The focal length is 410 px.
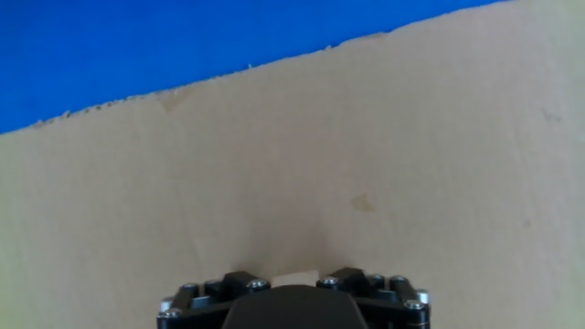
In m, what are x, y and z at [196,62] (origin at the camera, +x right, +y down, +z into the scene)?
(-0.066, -0.071, 0.274)

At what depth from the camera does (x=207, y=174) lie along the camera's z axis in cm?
27.2

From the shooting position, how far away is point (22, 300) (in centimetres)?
27.0

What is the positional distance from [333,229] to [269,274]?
5.2 cm

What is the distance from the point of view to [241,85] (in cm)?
27.3

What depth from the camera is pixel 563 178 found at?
0.905ft

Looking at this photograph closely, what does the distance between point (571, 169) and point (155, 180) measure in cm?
27.6

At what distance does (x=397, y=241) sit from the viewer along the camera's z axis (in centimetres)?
27.4

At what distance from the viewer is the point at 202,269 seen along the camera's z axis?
27.2cm

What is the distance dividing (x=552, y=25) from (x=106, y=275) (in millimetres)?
339

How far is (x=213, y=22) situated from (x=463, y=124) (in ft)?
0.59

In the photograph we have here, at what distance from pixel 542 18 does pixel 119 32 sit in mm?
282

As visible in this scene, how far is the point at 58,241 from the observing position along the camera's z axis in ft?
0.89

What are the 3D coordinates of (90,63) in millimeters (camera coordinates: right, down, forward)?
(-135, -71, 273)

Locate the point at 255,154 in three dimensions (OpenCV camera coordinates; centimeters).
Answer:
(-2.7, -1.0, 27.3)

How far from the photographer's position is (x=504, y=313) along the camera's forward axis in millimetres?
277

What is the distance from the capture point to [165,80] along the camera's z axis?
27.4 cm

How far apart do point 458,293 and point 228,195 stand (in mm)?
166
